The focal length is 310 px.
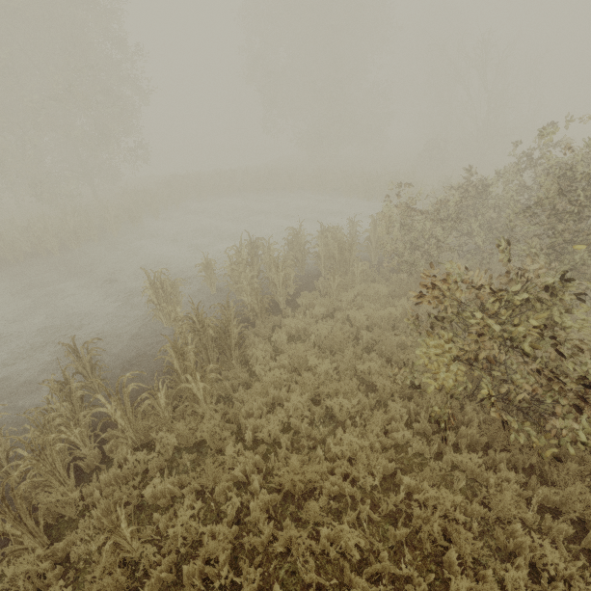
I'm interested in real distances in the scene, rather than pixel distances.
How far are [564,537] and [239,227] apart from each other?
58.3 feet

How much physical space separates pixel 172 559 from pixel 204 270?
26.8ft

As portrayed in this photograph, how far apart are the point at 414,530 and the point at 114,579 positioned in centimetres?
420

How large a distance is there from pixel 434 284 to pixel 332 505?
3884 millimetres

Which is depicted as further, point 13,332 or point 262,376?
point 13,332

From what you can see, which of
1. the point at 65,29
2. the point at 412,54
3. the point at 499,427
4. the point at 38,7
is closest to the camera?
the point at 499,427

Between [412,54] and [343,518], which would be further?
[412,54]

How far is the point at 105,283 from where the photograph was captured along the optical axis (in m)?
12.7

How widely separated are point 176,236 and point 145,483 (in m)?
14.6

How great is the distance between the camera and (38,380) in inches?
312

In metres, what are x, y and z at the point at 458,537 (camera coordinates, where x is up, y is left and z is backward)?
(-3.33, -2.24, -4.26)

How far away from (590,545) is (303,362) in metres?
5.13

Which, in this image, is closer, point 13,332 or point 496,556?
point 496,556

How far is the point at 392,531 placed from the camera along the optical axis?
14.4 ft

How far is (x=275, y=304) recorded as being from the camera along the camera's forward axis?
10499 millimetres

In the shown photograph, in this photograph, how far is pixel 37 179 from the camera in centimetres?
1866

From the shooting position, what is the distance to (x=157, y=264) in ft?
46.7

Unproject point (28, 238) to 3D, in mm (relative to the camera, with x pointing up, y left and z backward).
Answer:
(2834, 13333, -15250)

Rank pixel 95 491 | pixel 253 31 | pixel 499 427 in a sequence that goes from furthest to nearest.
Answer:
pixel 253 31 → pixel 499 427 → pixel 95 491

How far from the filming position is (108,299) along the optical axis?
11.6m

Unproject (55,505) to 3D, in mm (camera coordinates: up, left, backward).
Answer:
(-3442, 3933, -4988)

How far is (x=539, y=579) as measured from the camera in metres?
4.04
